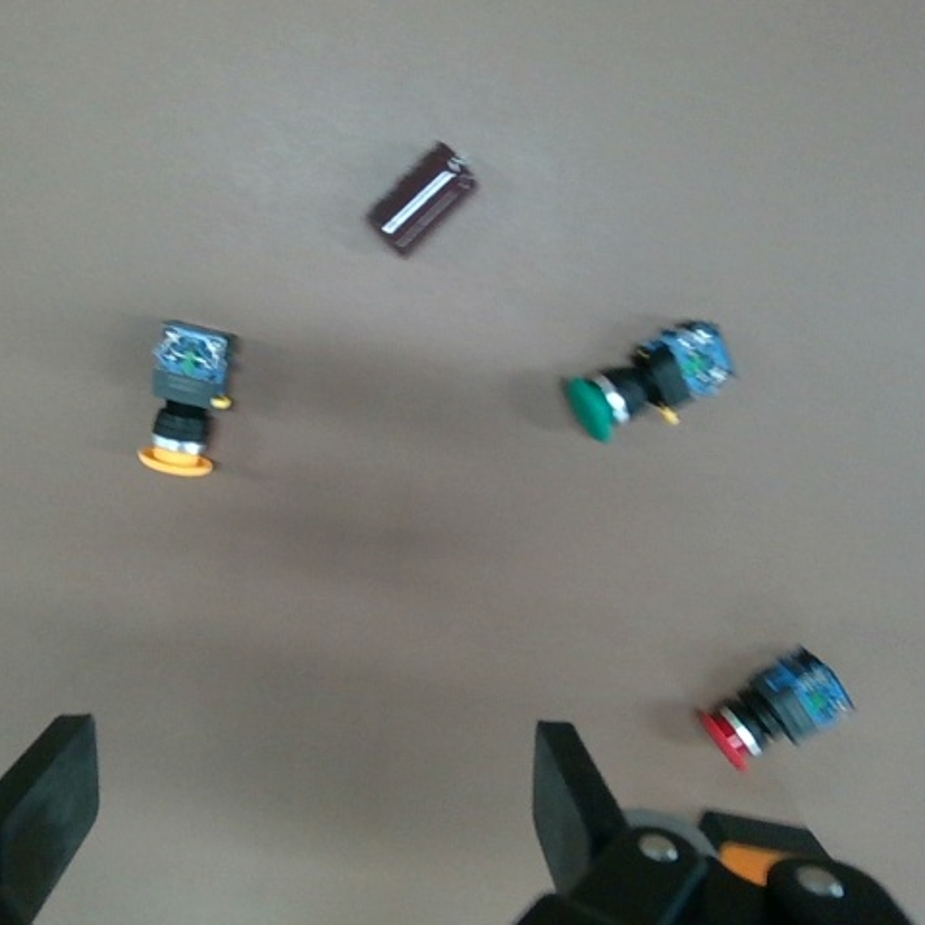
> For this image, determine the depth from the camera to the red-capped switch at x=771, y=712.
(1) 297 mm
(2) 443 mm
2
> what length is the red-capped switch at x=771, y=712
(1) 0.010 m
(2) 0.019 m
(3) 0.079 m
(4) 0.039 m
3
